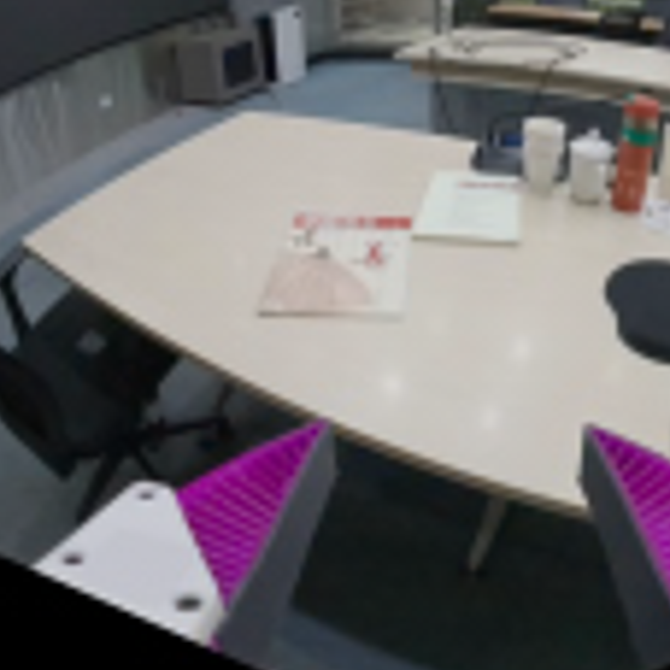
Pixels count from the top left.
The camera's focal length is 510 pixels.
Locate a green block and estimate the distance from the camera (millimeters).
I don't see a green block.
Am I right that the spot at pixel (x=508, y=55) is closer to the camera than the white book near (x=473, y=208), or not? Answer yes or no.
No
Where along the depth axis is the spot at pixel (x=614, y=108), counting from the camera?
The camera is separated from the spot at pixel (x=614, y=108) by 1918 millimetres.
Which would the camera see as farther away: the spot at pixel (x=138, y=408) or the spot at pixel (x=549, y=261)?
Between the spot at pixel (x=549, y=261) and the spot at pixel (x=138, y=408), the one that lies farther from the camera is the spot at pixel (x=138, y=408).
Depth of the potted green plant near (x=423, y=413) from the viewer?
There isn't a potted green plant in this view.
